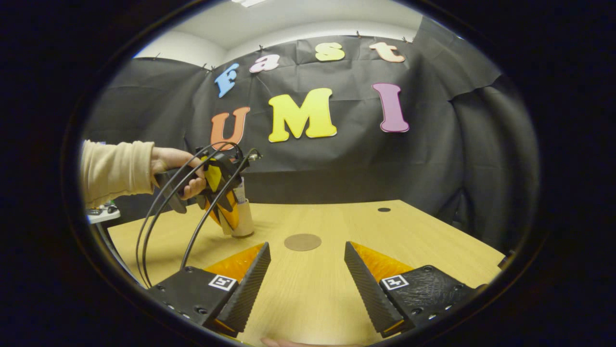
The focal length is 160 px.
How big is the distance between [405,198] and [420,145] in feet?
1.03

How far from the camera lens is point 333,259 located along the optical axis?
0.29m

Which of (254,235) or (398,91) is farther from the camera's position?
(398,91)

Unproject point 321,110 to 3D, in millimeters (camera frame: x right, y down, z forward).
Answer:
(59, -384, 709)

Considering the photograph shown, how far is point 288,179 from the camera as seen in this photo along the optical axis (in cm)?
76.2

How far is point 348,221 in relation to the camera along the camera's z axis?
0.50 m

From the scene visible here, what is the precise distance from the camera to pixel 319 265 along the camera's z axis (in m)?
0.27

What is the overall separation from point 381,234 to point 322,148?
19.79 inches

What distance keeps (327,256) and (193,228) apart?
48.6cm

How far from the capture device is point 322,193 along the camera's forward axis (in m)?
0.75

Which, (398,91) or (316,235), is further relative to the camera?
(398,91)

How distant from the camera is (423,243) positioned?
276 millimetres

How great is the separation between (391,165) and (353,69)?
0.66 metres

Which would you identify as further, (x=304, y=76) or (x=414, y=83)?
(x=304, y=76)

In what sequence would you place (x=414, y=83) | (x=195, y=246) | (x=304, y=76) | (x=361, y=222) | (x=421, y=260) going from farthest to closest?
(x=304, y=76), (x=414, y=83), (x=361, y=222), (x=195, y=246), (x=421, y=260)

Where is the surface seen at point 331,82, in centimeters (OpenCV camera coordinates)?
(12.4, -59.4, 69.3)

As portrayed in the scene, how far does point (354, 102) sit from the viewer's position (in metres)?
0.66

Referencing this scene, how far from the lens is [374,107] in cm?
62.3

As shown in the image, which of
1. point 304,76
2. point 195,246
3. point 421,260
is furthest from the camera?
point 304,76

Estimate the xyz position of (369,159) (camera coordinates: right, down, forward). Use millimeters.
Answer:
(281, -95, 674)

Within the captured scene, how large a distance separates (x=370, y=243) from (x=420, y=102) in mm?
804

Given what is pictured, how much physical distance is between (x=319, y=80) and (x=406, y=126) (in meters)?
0.55

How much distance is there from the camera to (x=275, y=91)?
77.5cm
